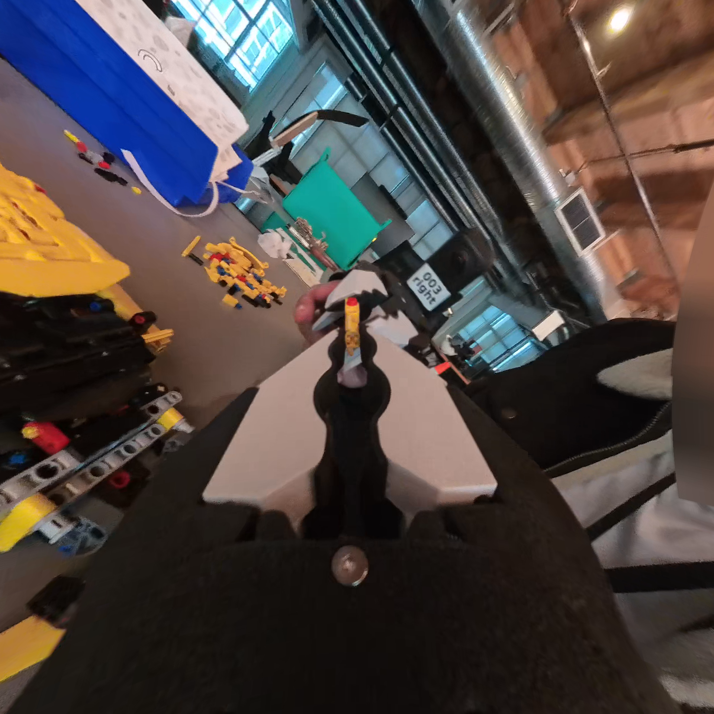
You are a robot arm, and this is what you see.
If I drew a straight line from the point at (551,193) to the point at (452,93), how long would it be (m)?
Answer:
2.39
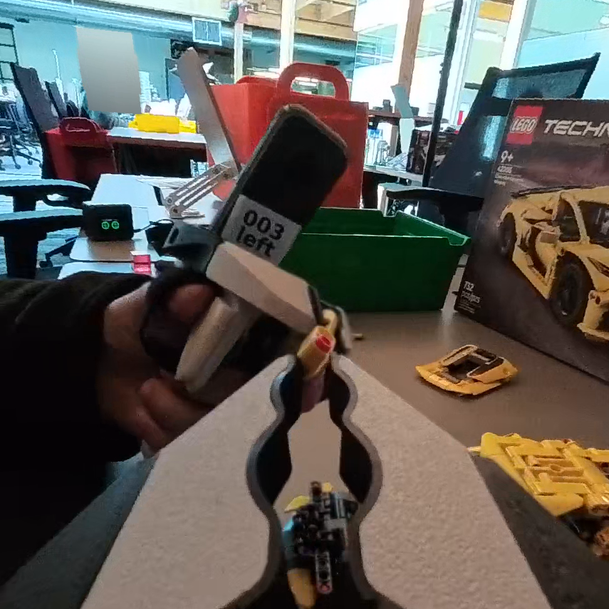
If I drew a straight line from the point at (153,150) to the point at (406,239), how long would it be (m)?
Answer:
2.81
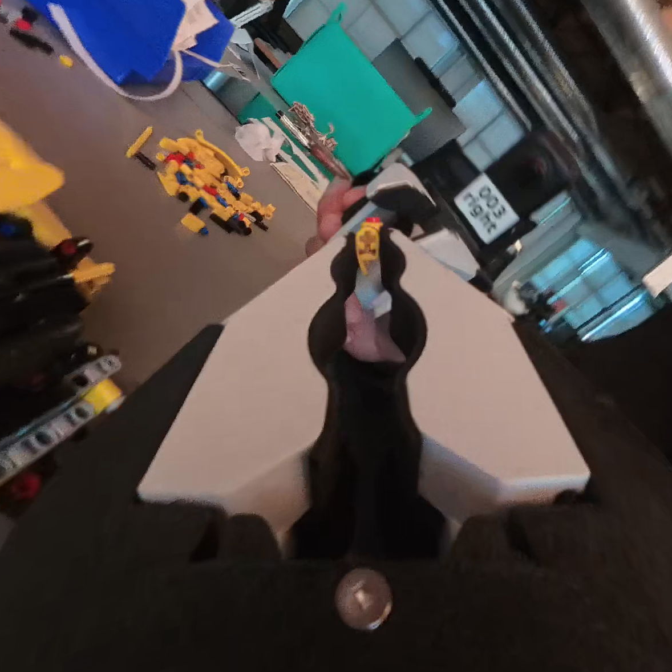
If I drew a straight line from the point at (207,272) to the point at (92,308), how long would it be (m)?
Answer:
0.11
